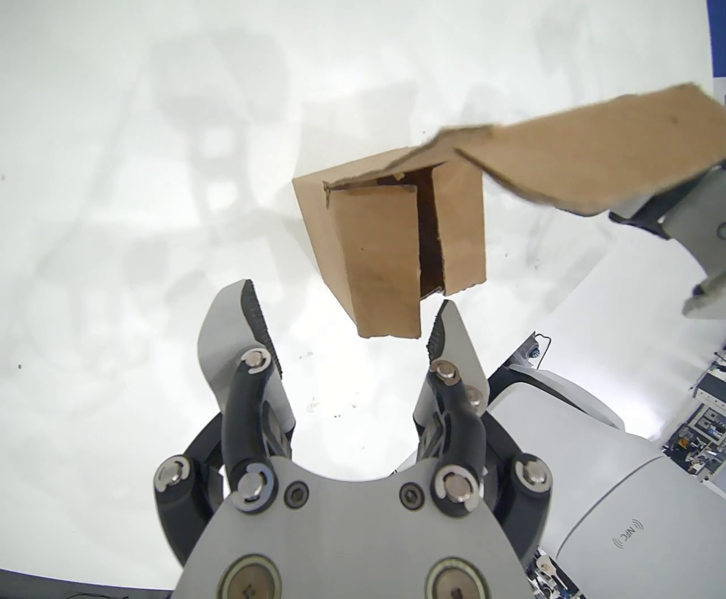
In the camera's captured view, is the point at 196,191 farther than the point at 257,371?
Yes

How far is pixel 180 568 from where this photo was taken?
31.4cm

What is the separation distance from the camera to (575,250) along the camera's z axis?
31.3cm

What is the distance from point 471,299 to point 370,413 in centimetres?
16.8

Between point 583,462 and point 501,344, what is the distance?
198 mm

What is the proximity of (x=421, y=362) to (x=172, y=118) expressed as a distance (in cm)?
28.7

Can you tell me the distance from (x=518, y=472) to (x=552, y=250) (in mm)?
309

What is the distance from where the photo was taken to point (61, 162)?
132 millimetres

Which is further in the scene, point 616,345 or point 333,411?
point 616,345

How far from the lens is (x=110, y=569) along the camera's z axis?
0.28 meters

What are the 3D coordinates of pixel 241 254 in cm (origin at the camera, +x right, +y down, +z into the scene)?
(-7.8, -3.6, 18.7)

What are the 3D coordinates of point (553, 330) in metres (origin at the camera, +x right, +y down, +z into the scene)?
(1.352, 0.158, 1.784)

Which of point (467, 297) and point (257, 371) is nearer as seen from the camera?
point (257, 371)

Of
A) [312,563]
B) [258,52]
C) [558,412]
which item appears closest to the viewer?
[312,563]

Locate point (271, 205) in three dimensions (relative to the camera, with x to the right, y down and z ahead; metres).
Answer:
(-0.055, -0.068, 0.180)

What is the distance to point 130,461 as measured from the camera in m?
0.22

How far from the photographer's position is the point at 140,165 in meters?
0.15

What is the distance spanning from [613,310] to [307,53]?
2.75m

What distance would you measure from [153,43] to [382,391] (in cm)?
31.7

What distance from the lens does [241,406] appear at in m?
0.07

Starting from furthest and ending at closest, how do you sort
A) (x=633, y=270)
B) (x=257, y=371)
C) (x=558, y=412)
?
1. (x=633, y=270)
2. (x=558, y=412)
3. (x=257, y=371)

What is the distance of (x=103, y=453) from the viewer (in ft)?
0.70

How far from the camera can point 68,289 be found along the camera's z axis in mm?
157
